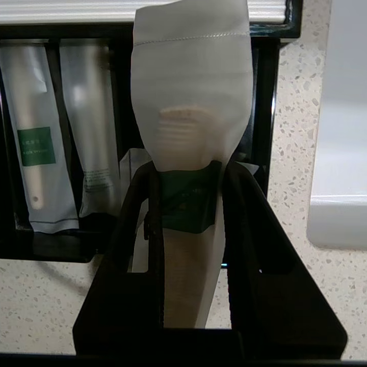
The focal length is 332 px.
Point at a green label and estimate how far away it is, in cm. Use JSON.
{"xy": [36, 153], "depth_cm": 25.1}
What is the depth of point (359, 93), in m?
0.37
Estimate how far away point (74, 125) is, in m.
0.25
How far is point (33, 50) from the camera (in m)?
0.23
